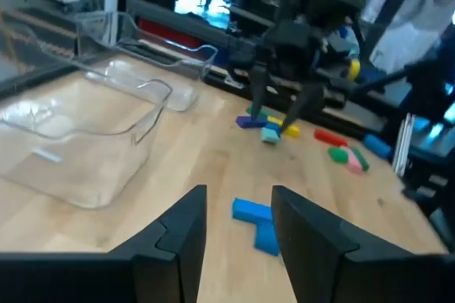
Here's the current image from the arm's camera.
If this scene were split into depth-ordered layers for compositing, would the layer for the teal block at (270,135) sit below the layer for the blue block at (265,243)?
Yes.
With one ping from a sonar on the camera, would it pick up the echo off the teal block at (270,135) before the one off the blue block at (265,243)?
No.
Which way, right or left, should a helper shove the blue block at (265,243), as seen by the camera, so the gap between it and the gripper shrinks?
Left.
Which direction in the picture, left or right, would the teal block at (270,135) travel if it were pushed directly away from the gripper?
Right.
